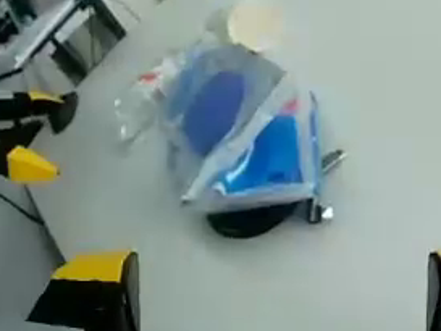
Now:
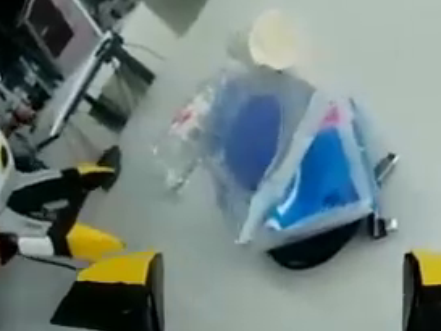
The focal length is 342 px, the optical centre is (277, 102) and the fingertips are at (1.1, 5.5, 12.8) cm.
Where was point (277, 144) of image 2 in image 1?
[236, 118]
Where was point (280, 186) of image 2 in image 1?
[233, 155]
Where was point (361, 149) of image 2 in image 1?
[313, 139]
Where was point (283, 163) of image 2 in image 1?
[241, 134]
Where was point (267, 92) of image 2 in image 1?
[236, 69]
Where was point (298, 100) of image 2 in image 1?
[265, 82]
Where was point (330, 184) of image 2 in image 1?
[278, 164]
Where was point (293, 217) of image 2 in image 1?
[239, 185]
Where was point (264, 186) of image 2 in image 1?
[218, 151]
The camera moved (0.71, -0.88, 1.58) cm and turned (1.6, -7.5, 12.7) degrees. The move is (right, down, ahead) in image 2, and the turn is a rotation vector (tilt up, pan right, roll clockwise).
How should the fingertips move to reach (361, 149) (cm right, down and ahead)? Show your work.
Match in image 1: (313, 139)
Lens distortion: too large to triangulate
Depth by eye ~ 23.0 cm
Right of the camera ~ 5.8 cm
Down from the camera ~ 3.2 cm
From the fingertips = (right, down, depth) - fingertips = (5.8, 3.2, 23.0) - (1.1, 5.5, 12.8) = (4.7, -2.3, 10.2) cm
Would the fingertips close on that exact spot? no
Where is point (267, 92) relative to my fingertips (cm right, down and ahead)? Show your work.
Match in image 1: (236, 69)
Lens distortion: small
Without the rotation = (236, 69) rotated by (-1.6, 7.5, -12.7) degrees = (276, 84)
Shift in x = 276 - 267 = 9 px, too small to triangulate
Depth by eye ~ 28.1 cm
Right of the camera = (x - centre x) * depth / focal length = (267 - 277) * 28.1 / 342 = -0.8 cm
Down from the camera = (y - centre y) * depth / focal length = (92 - 102) * 28.1 / 342 = -0.8 cm
From the fingertips = (right, down, depth) - fingertips = (-0.8, -0.8, 28.1) - (1.1, 5.5, 12.8) = (-1.9, -6.3, 15.3) cm
Would the fingertips close on that exact spot? no
